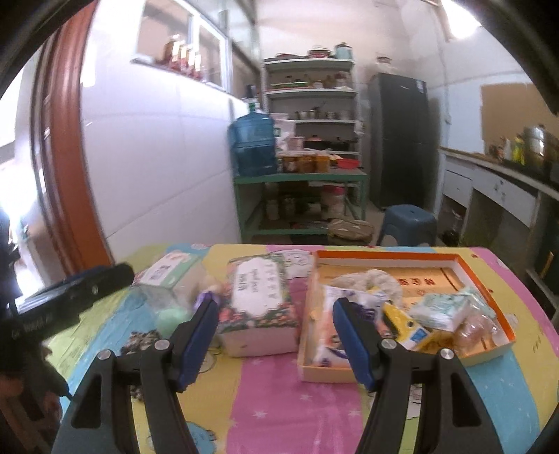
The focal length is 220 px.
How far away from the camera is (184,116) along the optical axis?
69.3 cm

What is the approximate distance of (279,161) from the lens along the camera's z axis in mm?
1303

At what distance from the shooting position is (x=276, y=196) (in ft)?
6.822

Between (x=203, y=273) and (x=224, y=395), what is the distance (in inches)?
7.89

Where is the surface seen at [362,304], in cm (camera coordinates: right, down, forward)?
(8.9, 6.3, 20.5)

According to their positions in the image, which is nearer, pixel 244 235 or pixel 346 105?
pixel 244 235

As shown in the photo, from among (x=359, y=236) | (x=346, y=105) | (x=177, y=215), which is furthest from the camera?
(x=346, y=105)

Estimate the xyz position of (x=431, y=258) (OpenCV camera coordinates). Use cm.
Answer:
(29.4, 2.9, 32.9)

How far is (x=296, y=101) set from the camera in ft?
6.915

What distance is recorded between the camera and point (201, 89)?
2.530 feet

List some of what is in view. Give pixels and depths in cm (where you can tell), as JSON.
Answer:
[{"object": "cartoon-face bag", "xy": [328, 335], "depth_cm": 19.5}, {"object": "orange-rimmed shallow box", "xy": [422, 279], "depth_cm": 31.0}, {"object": "yellow packet", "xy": [401, 321], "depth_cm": 21.6}, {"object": "pale knitted ring", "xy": [367, 279]}, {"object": "green-and-white tissue pack", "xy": [440, 307], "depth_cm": 19.2}, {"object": "bright cartoon cloth", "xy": [265, 401], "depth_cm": 17.3}]

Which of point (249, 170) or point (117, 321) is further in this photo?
point (249, 170)

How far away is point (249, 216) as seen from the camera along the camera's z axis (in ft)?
5.398

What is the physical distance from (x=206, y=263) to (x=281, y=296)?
24.1cm

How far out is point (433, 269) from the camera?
1.079ft

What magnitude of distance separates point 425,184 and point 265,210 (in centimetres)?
179.6

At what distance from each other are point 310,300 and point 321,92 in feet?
7.733

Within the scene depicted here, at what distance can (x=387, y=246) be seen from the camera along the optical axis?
1142mm
